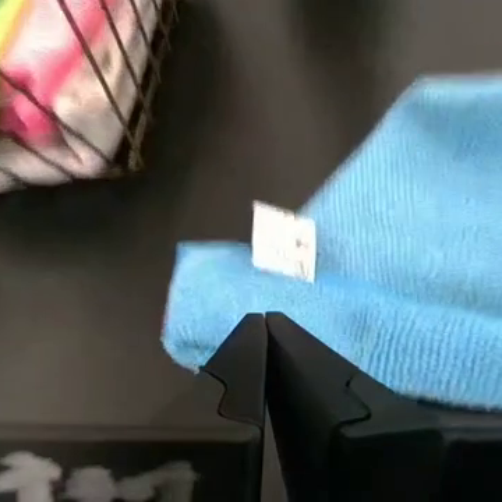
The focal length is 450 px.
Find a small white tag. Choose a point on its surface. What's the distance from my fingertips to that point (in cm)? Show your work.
Where the fingertips would meet: pixel (262, 331), depth ~ 10.9 cm
Small white tag: pixel (285, 240), depth ~ 15.1 cm
Ahead = object depth - fingertip depth = 15.1 - 10.9 = 4.2 cm
Right of the fingertips ~ 1.2 cm
Down from the fingertips ~ -2.3 cm
Straight-line distance = sqrt(ahead**2 + right**2 + down**2) = sqrt(4.2**2 + 1.2**2 + (-2.3)**2) = 4.9 cm
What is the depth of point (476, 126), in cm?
13.1
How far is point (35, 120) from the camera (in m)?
0.183
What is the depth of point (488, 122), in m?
0.128
